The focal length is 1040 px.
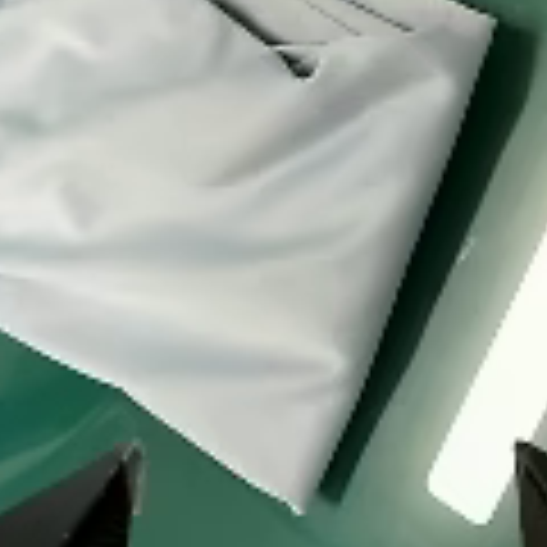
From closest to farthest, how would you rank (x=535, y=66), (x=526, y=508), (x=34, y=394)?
(x=526, y=508)
(x=535, y=66)
(x=34, y=394)

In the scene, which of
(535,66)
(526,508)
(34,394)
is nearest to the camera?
(526,508)

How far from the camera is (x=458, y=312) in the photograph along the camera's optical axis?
0.899ft

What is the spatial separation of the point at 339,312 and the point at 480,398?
4.3 centimetres

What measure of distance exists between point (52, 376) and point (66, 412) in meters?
0.014

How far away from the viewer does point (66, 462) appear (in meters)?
0.360

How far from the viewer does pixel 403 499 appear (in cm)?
28.5

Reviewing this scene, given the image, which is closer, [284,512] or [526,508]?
[526,508]

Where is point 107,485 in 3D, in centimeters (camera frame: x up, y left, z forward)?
(-3.1, 2.4, 14.9)

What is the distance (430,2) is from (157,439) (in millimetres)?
161

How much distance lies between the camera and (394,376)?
28.5 cm

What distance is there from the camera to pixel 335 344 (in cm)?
27.7

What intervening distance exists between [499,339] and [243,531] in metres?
0.104

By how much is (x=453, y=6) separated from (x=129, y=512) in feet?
0.513

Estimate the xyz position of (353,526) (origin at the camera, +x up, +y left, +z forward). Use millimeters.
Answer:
(-72, -23, 295)

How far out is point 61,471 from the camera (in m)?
0.361

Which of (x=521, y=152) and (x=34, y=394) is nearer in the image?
(x=521, y=152)

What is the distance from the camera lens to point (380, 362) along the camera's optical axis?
0.288 meters

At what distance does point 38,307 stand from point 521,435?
0.164 metres

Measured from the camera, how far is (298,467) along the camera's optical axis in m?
0.287

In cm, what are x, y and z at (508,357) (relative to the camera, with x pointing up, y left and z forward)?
(-2.2, -6.0, 26.7)

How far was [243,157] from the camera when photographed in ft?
0.945
